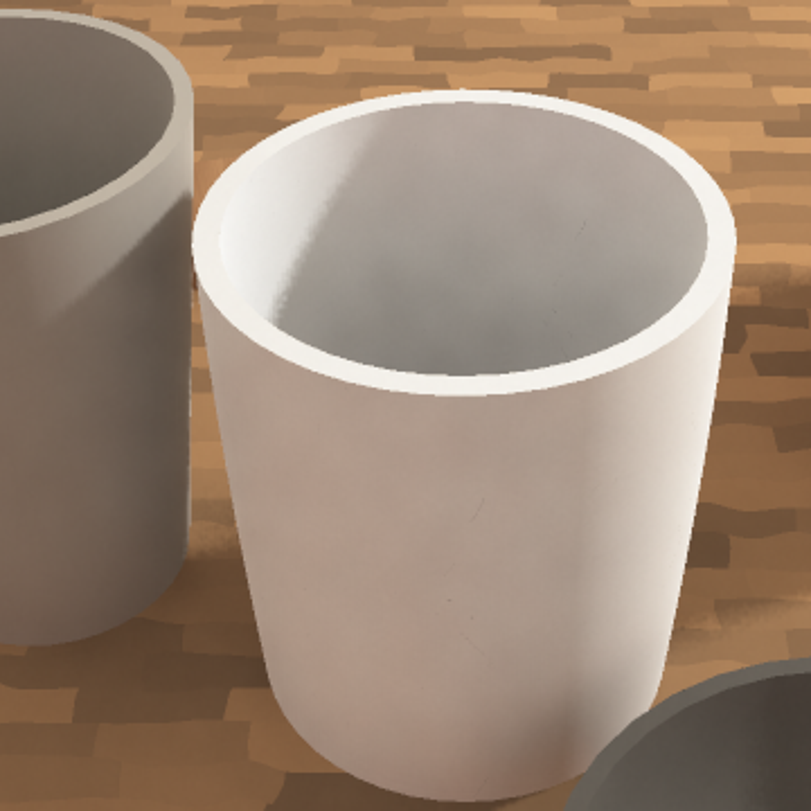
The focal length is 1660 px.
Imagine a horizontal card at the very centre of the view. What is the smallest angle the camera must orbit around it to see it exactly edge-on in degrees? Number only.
40
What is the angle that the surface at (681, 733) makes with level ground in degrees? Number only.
70
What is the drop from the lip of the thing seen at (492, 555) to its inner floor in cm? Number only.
8.6
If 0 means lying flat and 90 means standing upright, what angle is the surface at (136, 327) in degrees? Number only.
83
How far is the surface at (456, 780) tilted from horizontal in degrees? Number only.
86
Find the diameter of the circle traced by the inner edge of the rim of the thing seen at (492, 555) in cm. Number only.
7.1
